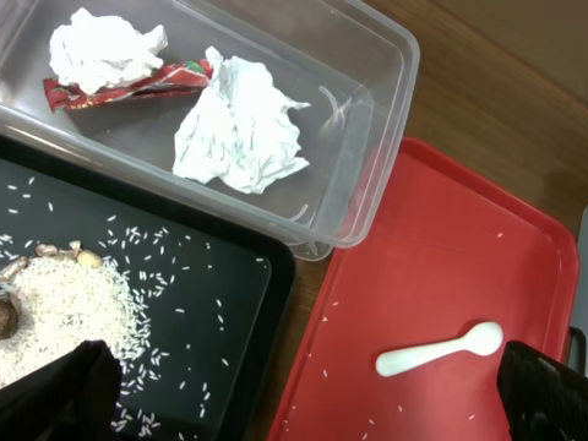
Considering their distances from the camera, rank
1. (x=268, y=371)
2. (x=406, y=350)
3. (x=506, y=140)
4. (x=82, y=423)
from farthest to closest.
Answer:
1. (x=506, y=140)
2. (x=406, y=350)
3. (x=268, y=371)
4. (x=82, y=423)

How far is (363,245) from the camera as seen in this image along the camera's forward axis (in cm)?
38.6

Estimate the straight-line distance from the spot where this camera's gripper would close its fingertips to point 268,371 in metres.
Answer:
0.267

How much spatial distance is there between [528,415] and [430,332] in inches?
13.20

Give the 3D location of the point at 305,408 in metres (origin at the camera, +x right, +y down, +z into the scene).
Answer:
(0.011, 0.166, 0.348)

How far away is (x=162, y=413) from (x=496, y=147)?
445mm

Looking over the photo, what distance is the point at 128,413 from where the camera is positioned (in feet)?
1.008

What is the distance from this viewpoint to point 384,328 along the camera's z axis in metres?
0.381

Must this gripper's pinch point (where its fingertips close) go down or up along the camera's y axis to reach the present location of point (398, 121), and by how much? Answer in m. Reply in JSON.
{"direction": "up", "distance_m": 0.110}

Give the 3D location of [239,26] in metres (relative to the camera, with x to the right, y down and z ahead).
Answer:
(-0.050, -0.181, 0.372)

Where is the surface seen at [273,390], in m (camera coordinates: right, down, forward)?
(-0.017, 0.146, 0.343)

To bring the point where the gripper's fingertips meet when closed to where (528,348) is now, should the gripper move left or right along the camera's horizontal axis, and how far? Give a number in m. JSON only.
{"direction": "right", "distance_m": 0.048}

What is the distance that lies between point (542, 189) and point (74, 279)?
20.08 inches

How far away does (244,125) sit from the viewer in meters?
0.348

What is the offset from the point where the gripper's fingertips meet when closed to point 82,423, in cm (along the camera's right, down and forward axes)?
(-4.7, 0.9, -1.1)

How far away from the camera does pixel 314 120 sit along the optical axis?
38.7 centimetres

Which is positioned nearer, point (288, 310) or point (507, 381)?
point (507, 381)

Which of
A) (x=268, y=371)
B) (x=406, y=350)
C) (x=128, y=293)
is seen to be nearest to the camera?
(x=128, y=293)

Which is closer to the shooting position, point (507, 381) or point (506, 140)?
point (507, 381)

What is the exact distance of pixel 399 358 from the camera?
14.83 inches

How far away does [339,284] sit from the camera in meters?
0.374

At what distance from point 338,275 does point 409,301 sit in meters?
0.082

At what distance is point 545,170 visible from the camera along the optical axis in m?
0.482

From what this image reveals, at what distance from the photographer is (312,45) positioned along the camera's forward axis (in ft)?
1.209

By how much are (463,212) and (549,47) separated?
239 millimetres

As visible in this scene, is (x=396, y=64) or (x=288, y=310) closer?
(x=396, y=64)

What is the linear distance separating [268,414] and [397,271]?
0.587 feet
